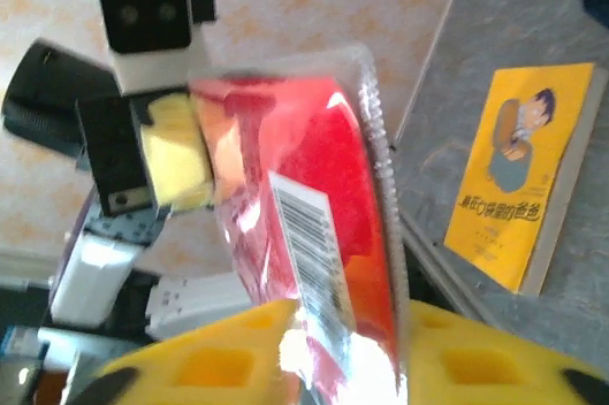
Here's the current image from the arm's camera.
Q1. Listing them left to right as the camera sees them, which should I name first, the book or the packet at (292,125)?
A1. the packet

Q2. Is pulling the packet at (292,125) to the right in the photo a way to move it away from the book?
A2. no

